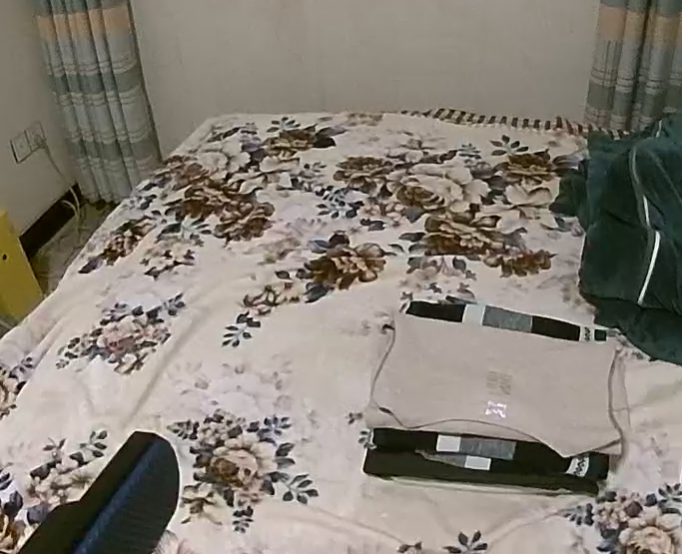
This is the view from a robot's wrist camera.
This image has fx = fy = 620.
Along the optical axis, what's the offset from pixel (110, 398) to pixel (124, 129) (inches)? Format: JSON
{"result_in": 45.4}
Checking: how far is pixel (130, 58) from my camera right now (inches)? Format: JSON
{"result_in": 78.9}
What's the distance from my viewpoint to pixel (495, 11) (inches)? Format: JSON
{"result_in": 61.2}
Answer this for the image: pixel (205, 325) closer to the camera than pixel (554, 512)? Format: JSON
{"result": false}
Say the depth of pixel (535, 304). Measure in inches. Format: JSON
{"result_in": 39.7}
